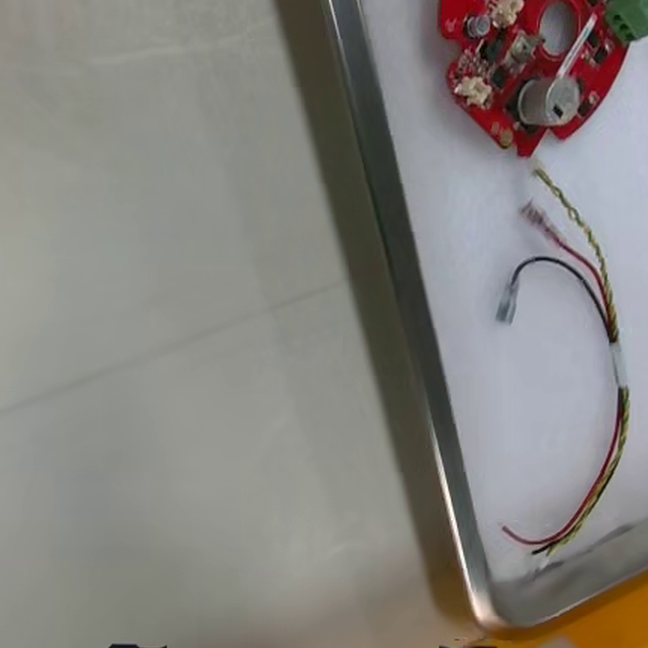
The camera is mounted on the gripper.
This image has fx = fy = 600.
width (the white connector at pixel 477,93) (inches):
0.4
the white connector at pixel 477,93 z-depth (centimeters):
20.8
